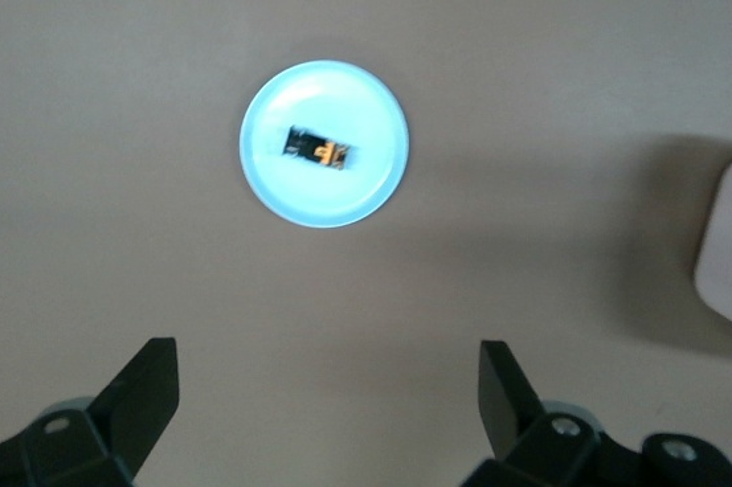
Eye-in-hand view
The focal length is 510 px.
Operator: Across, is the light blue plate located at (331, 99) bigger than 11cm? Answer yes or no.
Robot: Yes
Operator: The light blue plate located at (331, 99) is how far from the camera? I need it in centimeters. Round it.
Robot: 58cm
